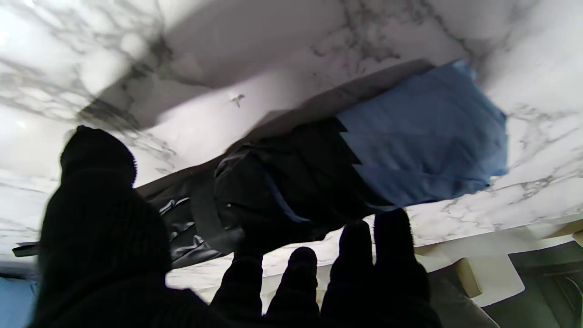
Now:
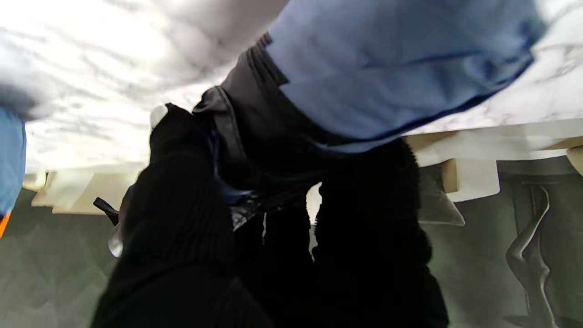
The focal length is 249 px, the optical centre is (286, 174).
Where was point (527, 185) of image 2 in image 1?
[551, 277]
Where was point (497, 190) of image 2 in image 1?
[522, 287]
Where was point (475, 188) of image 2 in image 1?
[499, 288]
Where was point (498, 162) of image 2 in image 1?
[510, 256]
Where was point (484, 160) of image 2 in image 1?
[496, 256]
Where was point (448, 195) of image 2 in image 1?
[473, 299]
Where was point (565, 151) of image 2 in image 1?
[572, 236]
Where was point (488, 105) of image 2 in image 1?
[477, 221]
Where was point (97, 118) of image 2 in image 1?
hidden
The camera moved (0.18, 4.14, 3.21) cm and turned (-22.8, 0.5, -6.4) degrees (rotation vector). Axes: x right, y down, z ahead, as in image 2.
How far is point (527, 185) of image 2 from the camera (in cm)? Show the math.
Same point in image 1: (551, 277)
Lens distortion: too large to triangulate
Estimated depth ~ 64.1 cm
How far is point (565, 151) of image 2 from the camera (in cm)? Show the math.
Same point in image 1: (572, 236)
Lens distortion: too large to triangulate
Estimated depth ~ 62.2 cm
